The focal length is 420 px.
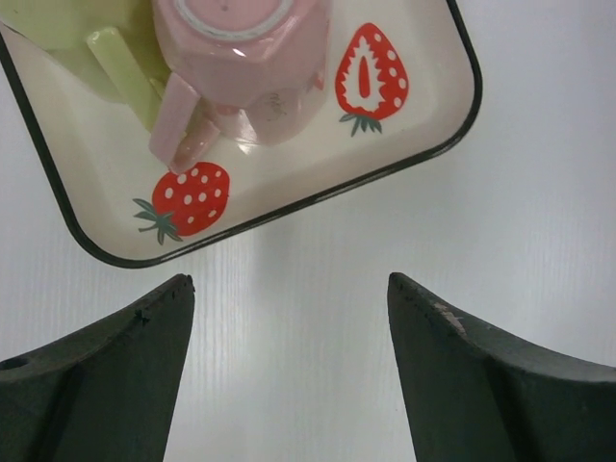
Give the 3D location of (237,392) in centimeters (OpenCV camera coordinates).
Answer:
(-4.6, 10.5, 26.7)

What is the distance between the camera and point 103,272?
26.1 centimetres

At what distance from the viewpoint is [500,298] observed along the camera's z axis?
27.2cm

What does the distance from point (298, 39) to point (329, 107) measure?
0.104 meters

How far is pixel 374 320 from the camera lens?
0.883 feet

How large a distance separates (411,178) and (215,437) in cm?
21.1

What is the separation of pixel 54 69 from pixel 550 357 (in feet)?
0.971

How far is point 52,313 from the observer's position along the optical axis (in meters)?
0.260

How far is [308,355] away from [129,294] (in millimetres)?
122

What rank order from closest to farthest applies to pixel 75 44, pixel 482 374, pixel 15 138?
pixel 482 374
pixel 75 44
pixel 15 138

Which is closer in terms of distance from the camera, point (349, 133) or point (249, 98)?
point (249, 98)

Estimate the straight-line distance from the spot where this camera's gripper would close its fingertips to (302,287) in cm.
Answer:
11.9

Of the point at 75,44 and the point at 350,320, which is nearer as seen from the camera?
the point at 75,44

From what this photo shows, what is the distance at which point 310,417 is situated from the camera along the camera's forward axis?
10.62 inches

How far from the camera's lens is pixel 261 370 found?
0.267 meters

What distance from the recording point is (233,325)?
0.265m

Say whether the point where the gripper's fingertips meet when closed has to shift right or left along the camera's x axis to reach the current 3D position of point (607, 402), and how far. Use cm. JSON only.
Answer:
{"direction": "right", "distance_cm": 4.0}

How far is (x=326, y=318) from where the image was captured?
268 mm

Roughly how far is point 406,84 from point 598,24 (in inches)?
5.09

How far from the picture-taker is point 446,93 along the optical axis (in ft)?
0.861

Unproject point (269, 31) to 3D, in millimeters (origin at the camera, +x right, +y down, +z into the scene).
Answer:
(-14, -72, 150)

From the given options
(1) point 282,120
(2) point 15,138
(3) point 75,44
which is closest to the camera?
(3) point 75,44

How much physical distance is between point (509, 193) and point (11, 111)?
1.056 feet

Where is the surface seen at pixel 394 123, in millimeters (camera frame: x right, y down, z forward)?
(54, -67, 262)

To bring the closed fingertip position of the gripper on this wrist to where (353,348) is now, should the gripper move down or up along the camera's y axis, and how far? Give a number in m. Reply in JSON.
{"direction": "down", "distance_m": 0.057}

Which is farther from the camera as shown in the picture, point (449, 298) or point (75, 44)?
point (449, 298)

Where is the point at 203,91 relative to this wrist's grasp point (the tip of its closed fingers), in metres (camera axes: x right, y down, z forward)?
(-0.038, -0.078, 0.026)
